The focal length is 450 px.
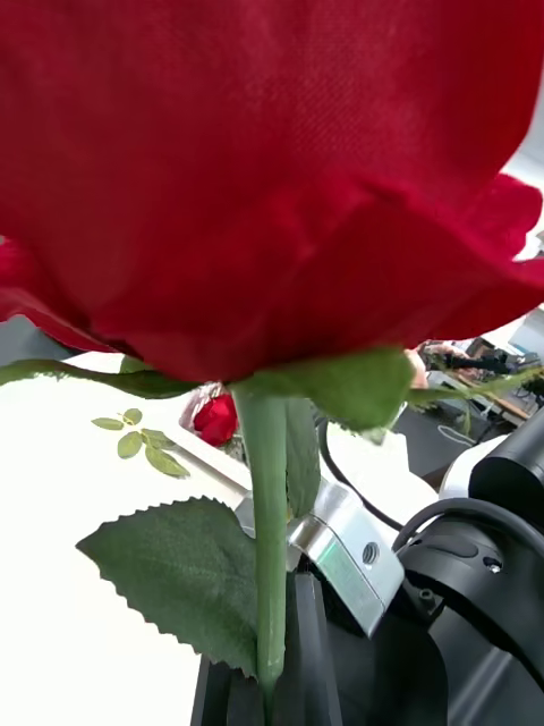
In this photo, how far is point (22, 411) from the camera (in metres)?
0.57

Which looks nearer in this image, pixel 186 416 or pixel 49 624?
pixel 49 624

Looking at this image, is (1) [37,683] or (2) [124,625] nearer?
(1) [37,683]

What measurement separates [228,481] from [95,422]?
0.21 m

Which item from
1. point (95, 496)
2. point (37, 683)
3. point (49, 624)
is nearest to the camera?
point (37, 683)

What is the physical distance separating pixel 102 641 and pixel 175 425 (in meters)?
0.30

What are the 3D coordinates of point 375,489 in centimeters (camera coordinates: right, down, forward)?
(18.4, 21.9, 76.9)

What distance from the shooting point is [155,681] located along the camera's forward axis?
0.38 metres

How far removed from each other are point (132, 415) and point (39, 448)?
0.16 meters

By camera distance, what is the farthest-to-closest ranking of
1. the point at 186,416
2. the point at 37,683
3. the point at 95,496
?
the point at 186,416 → the point at 95,496 → the point at 37,683

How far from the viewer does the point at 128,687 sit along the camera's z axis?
1.183ft

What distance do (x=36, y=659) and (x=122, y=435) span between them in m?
0.32

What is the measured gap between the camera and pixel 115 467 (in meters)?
0.57

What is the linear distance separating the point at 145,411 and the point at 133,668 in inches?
15.30

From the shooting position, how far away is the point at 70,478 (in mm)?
518

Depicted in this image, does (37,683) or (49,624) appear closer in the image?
(37,683)

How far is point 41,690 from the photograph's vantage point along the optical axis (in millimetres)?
331

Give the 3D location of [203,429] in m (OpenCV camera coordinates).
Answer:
(-0.100, 0.100, 0.673)

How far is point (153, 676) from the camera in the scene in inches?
14.85

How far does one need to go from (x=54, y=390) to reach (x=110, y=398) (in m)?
0.08

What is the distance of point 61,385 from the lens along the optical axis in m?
0.66

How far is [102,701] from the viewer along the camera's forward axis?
13.53 inches

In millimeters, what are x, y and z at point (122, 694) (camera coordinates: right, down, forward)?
(-118, 268, 354)
